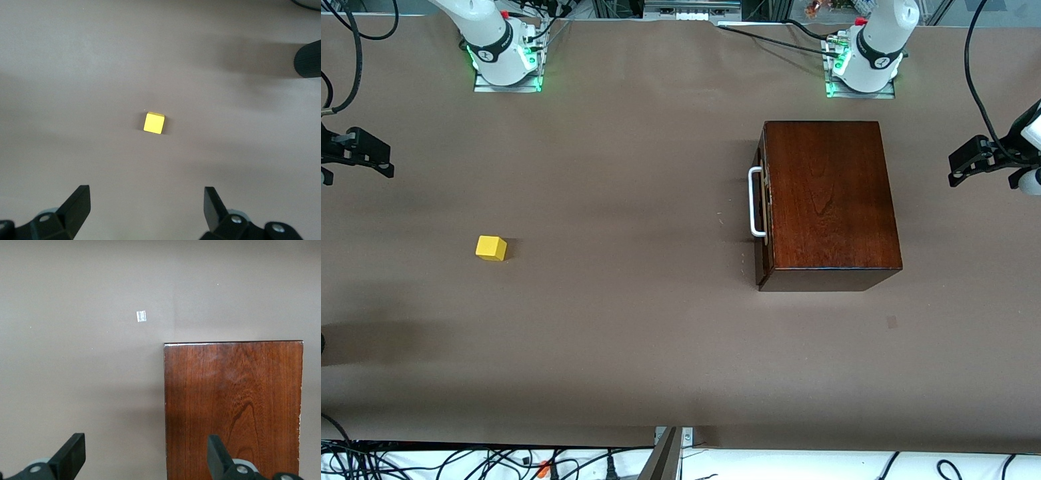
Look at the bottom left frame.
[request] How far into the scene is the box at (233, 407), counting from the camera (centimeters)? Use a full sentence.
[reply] The scene depth at the box at (233, 407) is 38.8 centimetres.
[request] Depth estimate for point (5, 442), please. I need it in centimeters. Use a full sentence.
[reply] Looking through the camera, point (5, 442) is about 60.5 centimetres away.
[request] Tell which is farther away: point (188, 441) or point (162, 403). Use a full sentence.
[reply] Of point (188, 441) and point (162, 403), the one sitting further away is point (162, 403).
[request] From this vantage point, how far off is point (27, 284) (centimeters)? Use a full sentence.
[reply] The estimated depth of point (27, 284) from the camera is 56.8 centimetres.
